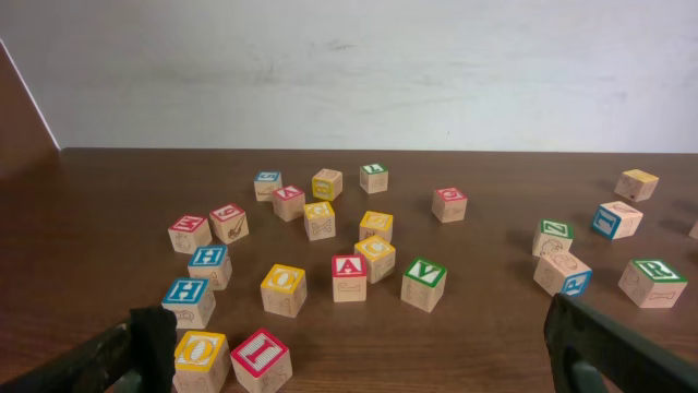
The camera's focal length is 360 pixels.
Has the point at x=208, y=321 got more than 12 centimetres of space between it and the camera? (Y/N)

Y

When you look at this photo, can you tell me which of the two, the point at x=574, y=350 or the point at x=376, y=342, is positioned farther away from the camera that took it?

The point at x=376, y=342

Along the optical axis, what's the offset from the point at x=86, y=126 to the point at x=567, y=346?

-54.2 centimetres

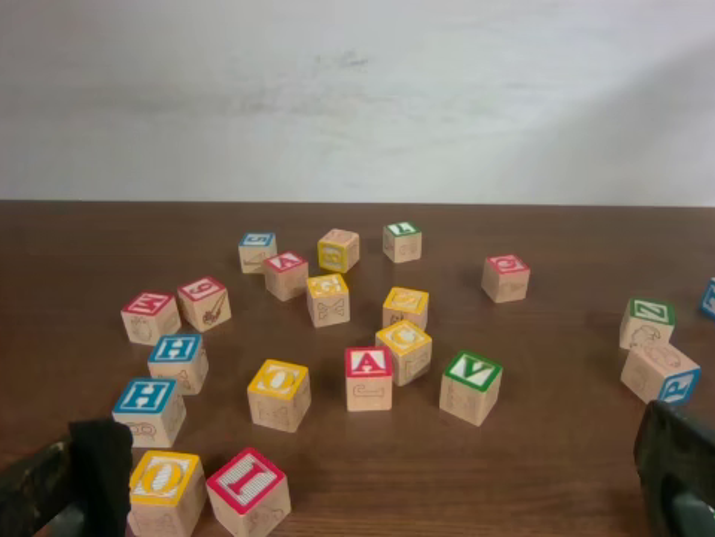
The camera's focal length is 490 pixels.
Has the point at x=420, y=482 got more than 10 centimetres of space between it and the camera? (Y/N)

Y

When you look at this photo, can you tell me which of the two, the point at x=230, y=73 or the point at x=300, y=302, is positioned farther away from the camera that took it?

The point at x=230, y=73

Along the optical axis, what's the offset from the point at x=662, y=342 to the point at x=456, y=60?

19.9 centimetres

